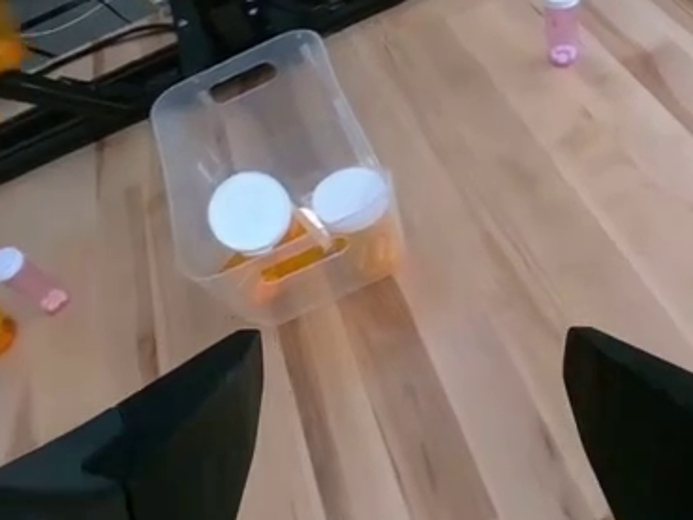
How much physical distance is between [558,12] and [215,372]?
17.27 inches

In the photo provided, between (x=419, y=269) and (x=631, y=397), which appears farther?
(x=419, y=269)

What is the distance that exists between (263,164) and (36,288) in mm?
200

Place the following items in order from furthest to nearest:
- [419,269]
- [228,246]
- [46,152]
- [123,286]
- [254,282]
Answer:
[46,152] → [123,286] → [419,269] → [254,282] → [228,246]

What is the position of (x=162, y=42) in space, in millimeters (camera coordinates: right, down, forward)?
(-198, -235, 654)

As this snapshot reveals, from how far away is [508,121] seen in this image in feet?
1.509

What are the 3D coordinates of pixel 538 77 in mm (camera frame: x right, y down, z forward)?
(152, -145, 475)

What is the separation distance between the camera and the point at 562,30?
45.0 centimetres

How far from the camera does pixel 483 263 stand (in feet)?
1.307

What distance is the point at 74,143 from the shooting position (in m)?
0.601

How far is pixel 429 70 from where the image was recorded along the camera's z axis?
51.7cm

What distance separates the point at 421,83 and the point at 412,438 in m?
0.300

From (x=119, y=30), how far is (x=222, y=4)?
233mm

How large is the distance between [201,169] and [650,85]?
34.9 centimetres

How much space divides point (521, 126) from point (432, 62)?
0.114 metres

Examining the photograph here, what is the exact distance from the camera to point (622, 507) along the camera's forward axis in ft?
0.284

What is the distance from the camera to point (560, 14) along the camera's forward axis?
436 millimetres

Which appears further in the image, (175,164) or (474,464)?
(175,164)

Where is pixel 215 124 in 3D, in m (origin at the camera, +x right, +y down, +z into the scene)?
(-0.110, -0.114, 0.511)

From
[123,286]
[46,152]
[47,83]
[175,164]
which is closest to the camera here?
[175,164]

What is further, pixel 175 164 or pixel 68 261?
pixel 68 261

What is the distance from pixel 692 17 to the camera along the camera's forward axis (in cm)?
46.0

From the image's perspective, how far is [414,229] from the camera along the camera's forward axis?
0.429 metres
